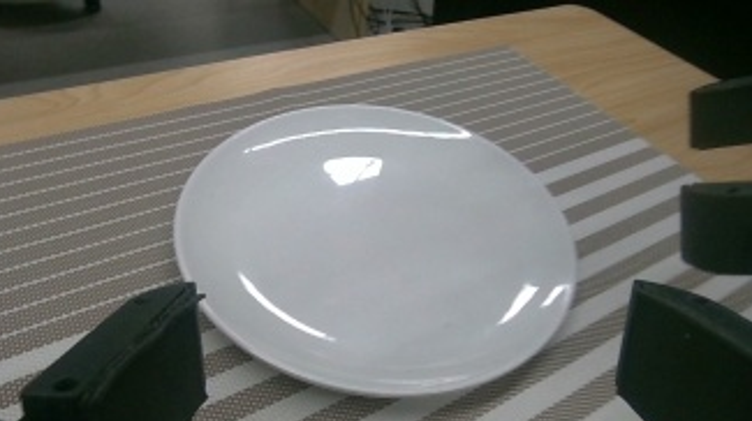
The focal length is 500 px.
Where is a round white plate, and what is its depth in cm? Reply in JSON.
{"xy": [376, 248], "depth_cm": 26.1}
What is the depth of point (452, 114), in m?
0.36
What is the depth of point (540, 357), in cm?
23.3
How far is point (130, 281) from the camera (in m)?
0.24
